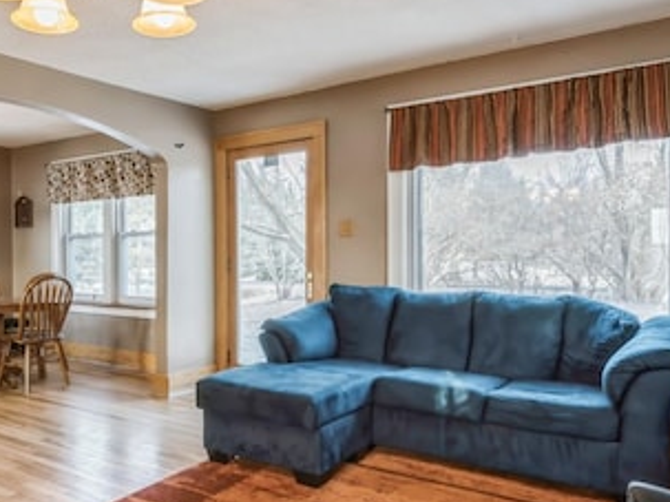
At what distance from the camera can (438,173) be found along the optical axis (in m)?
4.31

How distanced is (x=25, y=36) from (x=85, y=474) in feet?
8.14

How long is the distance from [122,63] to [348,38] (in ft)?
4.92

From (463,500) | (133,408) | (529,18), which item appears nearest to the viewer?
(463,500)

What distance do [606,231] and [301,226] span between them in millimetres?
2152

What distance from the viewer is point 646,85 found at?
3.60 m

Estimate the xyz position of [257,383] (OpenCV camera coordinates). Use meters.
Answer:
(-0.42, 0.69, 3.04)

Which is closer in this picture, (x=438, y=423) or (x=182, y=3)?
(x=182, y=3)

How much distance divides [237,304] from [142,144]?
1570 mm

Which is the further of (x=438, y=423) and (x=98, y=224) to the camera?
(x=98, y=224)

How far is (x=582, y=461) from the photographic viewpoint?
2850 millimetres

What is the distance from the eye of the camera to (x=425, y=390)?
10.3 feet

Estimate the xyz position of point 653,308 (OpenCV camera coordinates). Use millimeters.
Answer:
(1800, 338, 3663)

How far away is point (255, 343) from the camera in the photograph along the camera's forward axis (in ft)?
16.6

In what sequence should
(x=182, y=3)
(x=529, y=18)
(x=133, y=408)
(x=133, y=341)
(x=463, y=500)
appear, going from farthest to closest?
(x=133, y=341) → (x=133, y=408) → (x=529, y=18) → (x=463, y=500) → (x=182, y=3)

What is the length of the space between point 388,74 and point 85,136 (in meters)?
3.51

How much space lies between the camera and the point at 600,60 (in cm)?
376

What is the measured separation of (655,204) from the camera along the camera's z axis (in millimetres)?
3660

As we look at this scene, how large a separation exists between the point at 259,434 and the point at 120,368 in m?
3.42

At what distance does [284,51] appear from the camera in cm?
382

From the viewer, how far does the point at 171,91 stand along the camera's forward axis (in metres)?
4.59

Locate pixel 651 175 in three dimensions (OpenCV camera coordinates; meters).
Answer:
(1.78, -0.43, 3.67)

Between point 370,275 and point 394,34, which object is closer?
point 394,34
